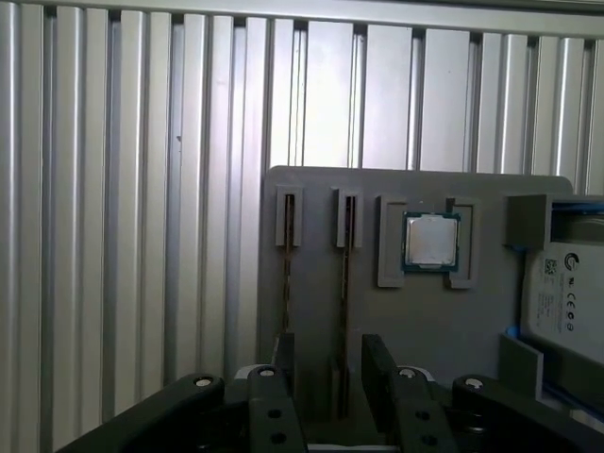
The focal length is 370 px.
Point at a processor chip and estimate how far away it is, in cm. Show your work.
Location: (430, 247)
Endpoints: (429, 270), (432, 213)
Size in pixels = sqrt((432 - 429)^2 + (270 - 213)^2) = 57 px
Actual size ≈ 3.6 cm
Depth = focal length * actual size / size in pixels = 370 * 3.6 / 57 = 23.4 cm
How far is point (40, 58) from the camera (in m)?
0.24
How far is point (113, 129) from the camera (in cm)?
24.1
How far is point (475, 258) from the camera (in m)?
0.23
